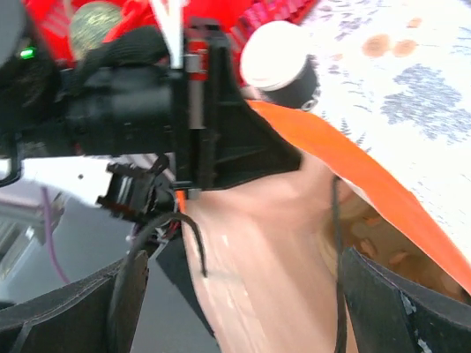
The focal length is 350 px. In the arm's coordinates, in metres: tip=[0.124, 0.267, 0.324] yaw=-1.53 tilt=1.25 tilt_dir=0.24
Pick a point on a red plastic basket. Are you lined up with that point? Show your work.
Red plastic basket: at (240, 17)
Going straight down, the gripper lands at: (382, 305)
Error right in the image ≈ -0.122 m
Error up in the image ≈ 0.388 m
Image right, in the arm's axes = (cos(yaw), sin(yaw)) = (cos(-1.53), sin(-1.53)) = (0.041, -0.999)
Image up, in the arm's axes = (-sin(yaw), cos(yaw)) = (0.999, 0.041)
Move = error right × image right + error up × image up = -0.122 × (0.041, -0.999) + 0.388 × (0.999, 0.041) = (0.383, 0.138) m
Target = tip + move = (0.124, 0.267) + (0.383, 0.138) = (0.507, 0.405) m
Distance to move = √(0.383² + 0.138²) = 0.407 m
Lined up (within 0.02 m)? 0.407 ≥ 0.02, so no
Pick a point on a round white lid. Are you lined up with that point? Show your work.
Round white lid: at (277, 48)
Going straight down, the gripper lands at: (382, 305)
Error right in the image ≈ -0.066 m
Error up in the image ≈ 0.300 m
Image right, in the arm's axes = (cos(yaw), sin(yaw)) = (cos(-1.53), sin(-1.53)) = (0.041, -0.999)
Image up, in the arm's axes = (-sin(yaw), cos(yaw)) = (0.999, 0.041)
Move = error right × image right + error up × image up = -0.066 × (0.041, -0.999) + 0.300 × (0.999, 0.041) = (0.297, 0.078) m
Target = tip + move = (0.124, 0.267) + (0.297, 0.078) = (0.421, 0.345) m
Distance to move = √(0.297² + 0.078²) = 0.307 m
Lined up (within 0.02 m)? 0.307 ≥ 0.02, so no
